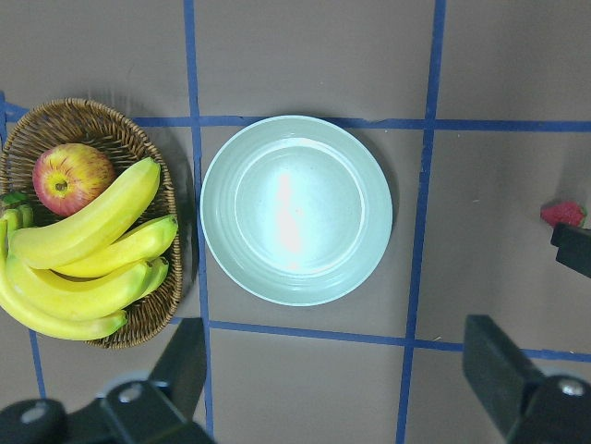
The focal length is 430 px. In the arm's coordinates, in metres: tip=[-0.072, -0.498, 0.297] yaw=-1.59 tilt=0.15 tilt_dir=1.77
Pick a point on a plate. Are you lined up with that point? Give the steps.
Plate: at (296, 203)
Spot straight below the gripper: (361, 192)
Gap right in the image ~ -0.067 m
Gap up in the image ~ -0.014 m
Image right, in the arm's axes = (cos(yaw), sin(yaw)) = (cos(-1.59), sin(-1.59)) = (-0.019, -1.000)
Image up, in the arm's axes = (-sin(yaw), cos(yaw)) = (1.000, -0.019)
Move = gap right * image right + gap up * image up = -0.067 * (-0.019, -1.000) + (-0.014) * (1.000, -0.019) = (-0.013, 0.067) m
Target = tip + move = (-0.072, -0.498) + (-0.013, 0.067) = (-0.085, -0.431) m
Distance to move = sqrt((-0.013)**2 + 0.067**2) = 0.068 m
Lined up (within 0.02 m)? 0.068 >= 0.02, so no
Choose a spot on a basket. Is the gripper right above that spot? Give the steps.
Basket: at (65, 120)
Spot straight below the gripper: (361, 192)
Gap right in the image ~ -0.309 m
Gap up in the image ~ 0.076 m
Image right, in the arm's axes = (cos(yaw), sin(yaw)) = (cos(-1.59), sin(-1.59)) = (-0.019, -1.000)
Image up, in the arm's axes = (-sin(yaw), cos(yaw)) = (1.000, -0.019)
Move = gap right * image right + gap up * image up = -0.309 * (-0.019, -1.000) + 0.076 * (1.000, -0.019) = (0.082, 0.308) m
Target = tip + move = (-0.072, -0.498) + (0.082, 0.308) = (0.010, -0.190) m
Distance to move = sqrt(0.082**2 + 0.308**2) = 0.319 m
Lined up (within 0.02 m)? 0.319 >= 0.02, so no
